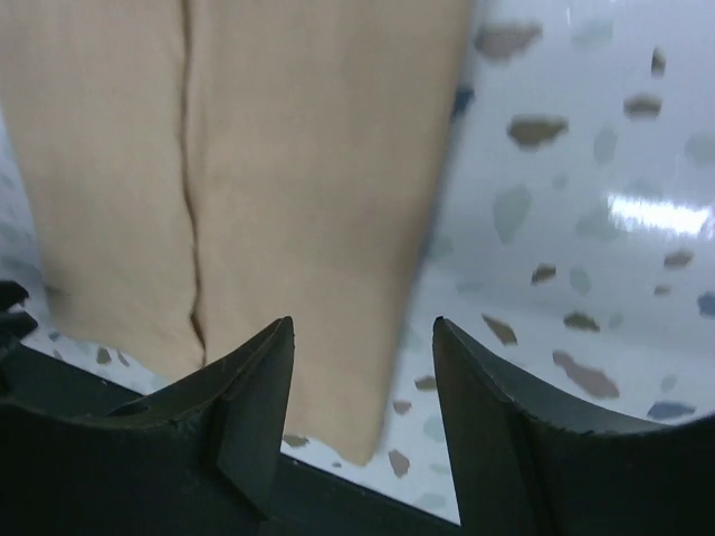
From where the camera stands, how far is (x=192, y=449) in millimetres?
62

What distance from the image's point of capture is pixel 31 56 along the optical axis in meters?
0.214

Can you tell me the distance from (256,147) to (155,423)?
6.02 inches

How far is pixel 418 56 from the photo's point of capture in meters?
0.151

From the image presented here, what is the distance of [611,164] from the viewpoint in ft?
0.473

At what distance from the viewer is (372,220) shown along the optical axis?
0.185 meters

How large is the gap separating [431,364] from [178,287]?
14.7 centimetres

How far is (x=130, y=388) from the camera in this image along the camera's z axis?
1.030 ft

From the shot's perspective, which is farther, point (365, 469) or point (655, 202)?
point (365, 469)

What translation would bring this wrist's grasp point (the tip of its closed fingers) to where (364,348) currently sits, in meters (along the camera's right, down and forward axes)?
(0.001, 0.019, 0.068)

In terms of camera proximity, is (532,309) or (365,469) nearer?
(532,309)

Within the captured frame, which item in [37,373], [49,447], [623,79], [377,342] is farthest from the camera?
[37,373]

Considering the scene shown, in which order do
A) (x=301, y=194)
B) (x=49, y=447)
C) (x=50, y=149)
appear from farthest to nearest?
(x=50, y=149), (x=301, y=194), (x=49, y=447)

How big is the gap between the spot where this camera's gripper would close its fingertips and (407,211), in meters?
0.055

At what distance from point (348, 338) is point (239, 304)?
2.50 inches

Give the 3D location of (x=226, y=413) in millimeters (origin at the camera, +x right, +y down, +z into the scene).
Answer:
(-24, 24, 76)

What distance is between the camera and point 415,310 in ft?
0.648

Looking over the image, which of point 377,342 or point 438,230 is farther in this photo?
point 377,342

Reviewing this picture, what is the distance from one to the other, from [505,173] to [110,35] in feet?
0.596

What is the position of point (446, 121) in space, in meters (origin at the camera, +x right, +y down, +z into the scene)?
(0.029, -0.055, 0.157)

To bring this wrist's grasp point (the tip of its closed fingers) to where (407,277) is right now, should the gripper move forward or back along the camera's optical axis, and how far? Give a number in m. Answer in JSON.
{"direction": "forward", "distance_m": 0.042}

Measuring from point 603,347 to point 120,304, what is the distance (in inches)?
10.62

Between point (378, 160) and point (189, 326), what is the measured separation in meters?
0.158

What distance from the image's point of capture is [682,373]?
16.5 cm

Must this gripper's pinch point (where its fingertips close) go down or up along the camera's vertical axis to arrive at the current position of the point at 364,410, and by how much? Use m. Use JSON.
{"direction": "down", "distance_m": 0.055}

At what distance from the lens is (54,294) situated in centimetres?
29.6

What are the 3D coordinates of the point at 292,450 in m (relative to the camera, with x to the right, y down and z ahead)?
(-0.047, 0.111, 0.275)
